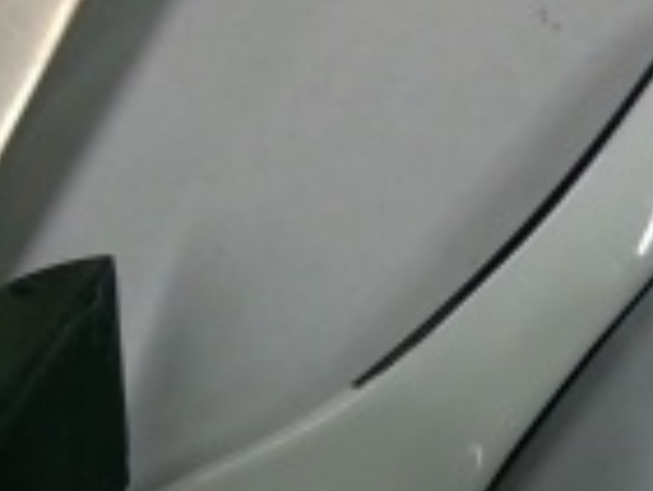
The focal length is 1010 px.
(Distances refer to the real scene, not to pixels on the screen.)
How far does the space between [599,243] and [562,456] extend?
1.05 inches

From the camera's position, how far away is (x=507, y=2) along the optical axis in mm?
121

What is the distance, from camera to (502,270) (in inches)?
4.22

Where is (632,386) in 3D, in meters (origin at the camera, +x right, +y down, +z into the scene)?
(0.036, 0.017, 0.117)

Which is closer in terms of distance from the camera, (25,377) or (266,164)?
(25,377)

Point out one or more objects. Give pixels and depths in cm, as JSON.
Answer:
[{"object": "glossy white ceramic spoon", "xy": [470, 391], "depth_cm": 10.6}]

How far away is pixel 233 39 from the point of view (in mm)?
121

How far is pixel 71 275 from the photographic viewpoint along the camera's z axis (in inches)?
3.55

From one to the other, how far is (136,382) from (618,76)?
2.67 inches

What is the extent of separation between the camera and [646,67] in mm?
120

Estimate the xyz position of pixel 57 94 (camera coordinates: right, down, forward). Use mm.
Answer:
(-32, -18, 120)

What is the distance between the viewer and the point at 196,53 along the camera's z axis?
0.12m

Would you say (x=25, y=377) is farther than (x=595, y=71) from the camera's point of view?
No

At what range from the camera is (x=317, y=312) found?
0.385 feet

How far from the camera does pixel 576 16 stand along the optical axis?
0.12 m

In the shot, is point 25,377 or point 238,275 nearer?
point 25,377

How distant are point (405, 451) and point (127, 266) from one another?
1.53 inches

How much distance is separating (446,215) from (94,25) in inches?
1.88
